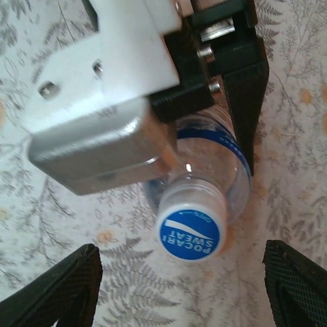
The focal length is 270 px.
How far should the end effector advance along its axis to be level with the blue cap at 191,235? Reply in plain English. 1.2 cm in the pointing direction.
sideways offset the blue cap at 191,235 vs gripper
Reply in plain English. From here, 0.4 cm to the right.
